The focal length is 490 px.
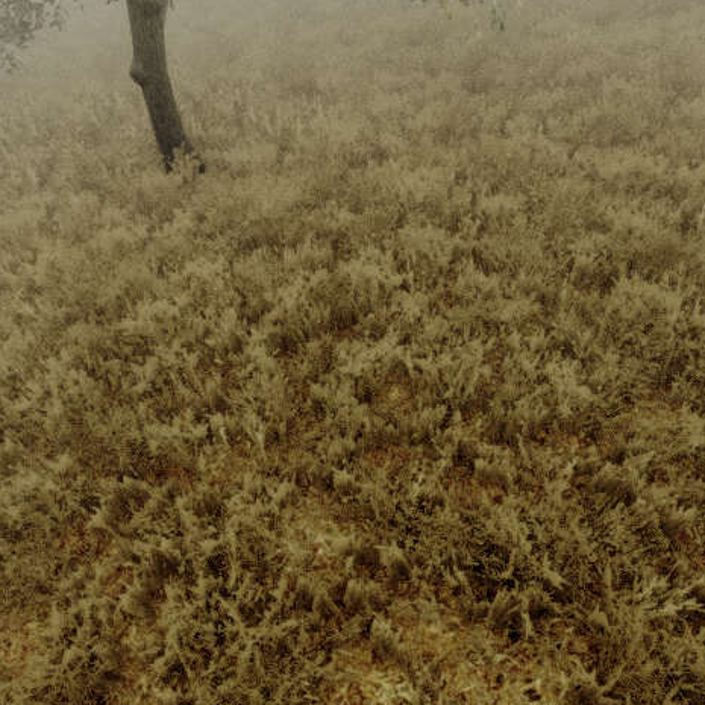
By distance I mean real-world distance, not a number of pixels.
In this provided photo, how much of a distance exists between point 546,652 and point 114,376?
365 centimetres

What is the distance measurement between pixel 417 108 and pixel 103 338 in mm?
6307

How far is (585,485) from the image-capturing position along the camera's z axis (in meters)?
3.32

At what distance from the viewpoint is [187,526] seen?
2.76 metres

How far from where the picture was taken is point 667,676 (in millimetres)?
2508

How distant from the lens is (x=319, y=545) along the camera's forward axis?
3.10 m

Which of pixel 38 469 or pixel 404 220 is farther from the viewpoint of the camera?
pixel 404 220

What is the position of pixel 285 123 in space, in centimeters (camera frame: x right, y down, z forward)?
(-101, -336, 727)

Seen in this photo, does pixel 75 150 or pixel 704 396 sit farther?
pixel 75 150

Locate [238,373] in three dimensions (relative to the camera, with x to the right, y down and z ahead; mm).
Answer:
(-934, 180, 3900)

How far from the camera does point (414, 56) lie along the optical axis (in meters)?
9.07

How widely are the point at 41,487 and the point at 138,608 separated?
0.96m

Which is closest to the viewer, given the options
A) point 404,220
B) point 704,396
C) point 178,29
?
point 704,396

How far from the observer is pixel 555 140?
267 inches

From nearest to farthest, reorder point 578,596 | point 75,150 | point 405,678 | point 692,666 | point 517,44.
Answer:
point 692,666, point 405,678, point 578,596, point 75,150, point 517,44

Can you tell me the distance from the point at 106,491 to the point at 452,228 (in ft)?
14.6

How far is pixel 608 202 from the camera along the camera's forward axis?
16.9 feet

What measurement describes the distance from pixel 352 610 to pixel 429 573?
51 cm

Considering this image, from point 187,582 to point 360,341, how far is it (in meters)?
2.17

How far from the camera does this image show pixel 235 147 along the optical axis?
23.6 feet

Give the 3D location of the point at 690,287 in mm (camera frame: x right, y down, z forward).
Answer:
(2556, -484, 3863)

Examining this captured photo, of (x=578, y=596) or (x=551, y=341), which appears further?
(x=551, y=341)

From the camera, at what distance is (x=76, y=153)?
7076mm
